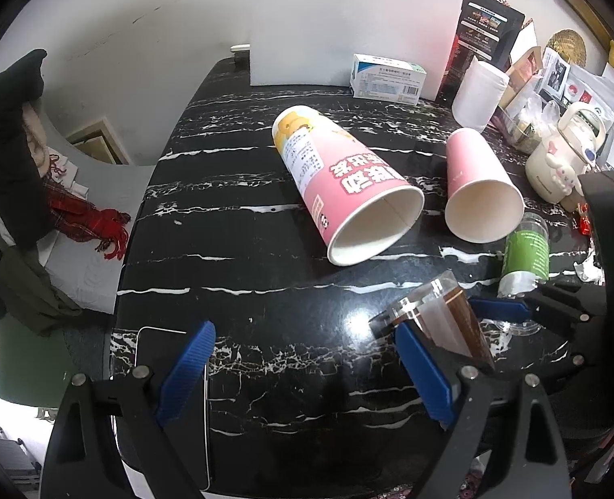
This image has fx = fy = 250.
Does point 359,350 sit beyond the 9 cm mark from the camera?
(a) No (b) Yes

b

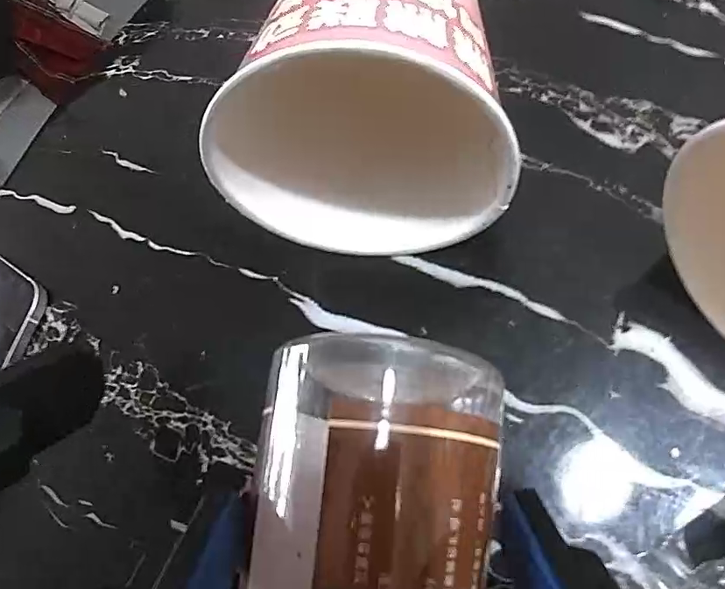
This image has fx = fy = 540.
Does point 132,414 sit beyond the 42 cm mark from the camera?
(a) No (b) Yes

a

